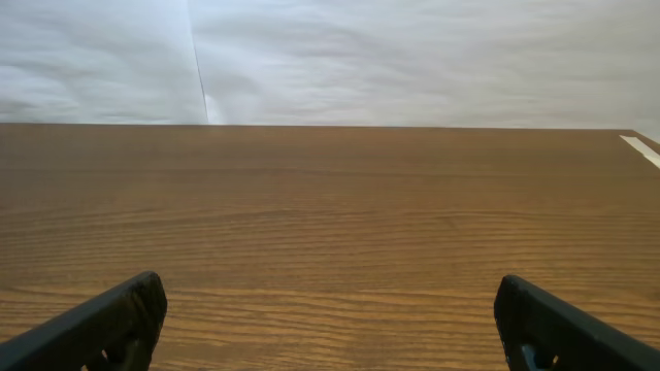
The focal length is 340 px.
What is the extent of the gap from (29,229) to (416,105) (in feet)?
1.890

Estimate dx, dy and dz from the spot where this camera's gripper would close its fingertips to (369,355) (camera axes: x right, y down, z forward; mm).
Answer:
(30, 98, 160)

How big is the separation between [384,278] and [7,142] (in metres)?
0.657

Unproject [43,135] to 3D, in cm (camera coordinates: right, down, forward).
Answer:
(-50.3, -9.5, 58.6)

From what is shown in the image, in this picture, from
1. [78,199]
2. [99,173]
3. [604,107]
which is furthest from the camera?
[604,107]

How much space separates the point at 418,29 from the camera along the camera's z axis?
20.83 inches

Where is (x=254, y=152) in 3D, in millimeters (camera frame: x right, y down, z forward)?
(-121, -60, 537)

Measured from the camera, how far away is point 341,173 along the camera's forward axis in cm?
48.5

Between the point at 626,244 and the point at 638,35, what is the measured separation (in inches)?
14.95

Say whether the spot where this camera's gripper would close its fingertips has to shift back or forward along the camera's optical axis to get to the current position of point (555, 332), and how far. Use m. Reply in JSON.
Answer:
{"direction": "back", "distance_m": 0.030}

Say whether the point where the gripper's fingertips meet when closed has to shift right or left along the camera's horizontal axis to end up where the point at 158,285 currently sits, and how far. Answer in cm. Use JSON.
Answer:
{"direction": "left", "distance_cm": 5.2}

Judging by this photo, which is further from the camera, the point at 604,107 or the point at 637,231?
the point at 604,107

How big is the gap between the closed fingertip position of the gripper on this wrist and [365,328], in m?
0.201

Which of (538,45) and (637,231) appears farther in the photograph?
(538,45)

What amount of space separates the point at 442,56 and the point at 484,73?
3.14 inches

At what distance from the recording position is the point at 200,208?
41.2 cm

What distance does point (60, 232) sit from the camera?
374 mm

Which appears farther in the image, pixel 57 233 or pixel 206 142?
pixel 206 142

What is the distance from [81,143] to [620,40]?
89.3 cm

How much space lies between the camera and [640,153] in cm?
54.7

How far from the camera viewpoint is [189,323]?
27.9 cm

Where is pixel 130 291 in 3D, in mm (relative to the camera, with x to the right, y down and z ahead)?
(-52, 27, 88)

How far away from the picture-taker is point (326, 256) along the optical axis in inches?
13.64

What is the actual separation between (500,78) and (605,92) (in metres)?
0.189

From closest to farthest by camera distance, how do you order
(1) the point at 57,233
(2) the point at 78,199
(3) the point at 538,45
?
1. (1) the point at 57,233
2. (2) the point at 78,199
3. (3) the point at 538,45

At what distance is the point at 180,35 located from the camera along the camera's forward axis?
1.779 feet

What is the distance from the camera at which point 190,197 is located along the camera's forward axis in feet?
1.419
